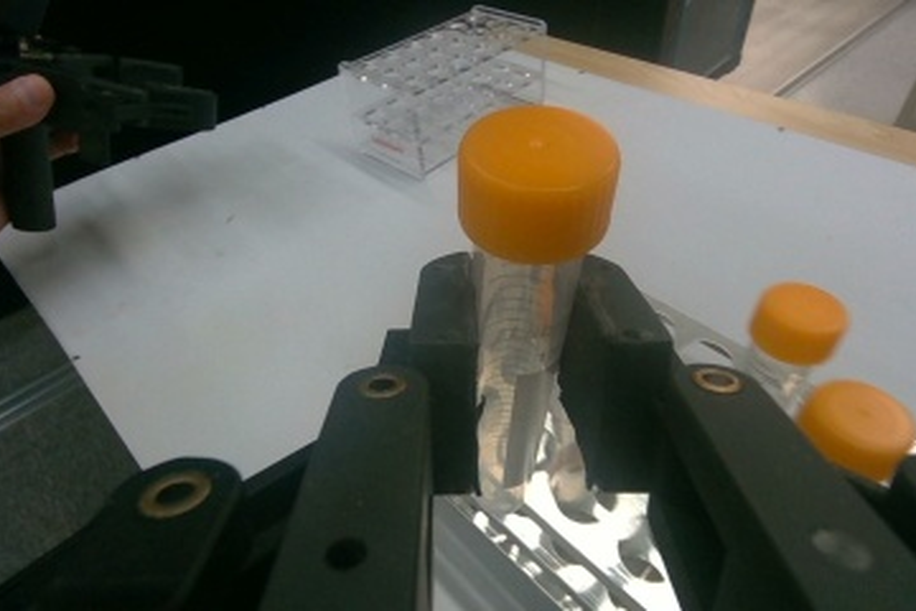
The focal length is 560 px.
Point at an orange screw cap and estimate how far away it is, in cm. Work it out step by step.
Location: (797, 324)
Edges: (781, 358), (815, 289)
Span in the image = √((815 - 781)² + (358 - 289)²) = 77 px
True span ≈ 2.0 cm
Depth = focal length · true span / span in the image = 560 · 2.0 / 77 = 14.5 cm
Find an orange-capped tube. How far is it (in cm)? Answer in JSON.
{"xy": [520, 176], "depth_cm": 6.1}
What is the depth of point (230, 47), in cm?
98.8
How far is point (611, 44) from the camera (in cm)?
152.5
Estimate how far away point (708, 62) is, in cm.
181.0
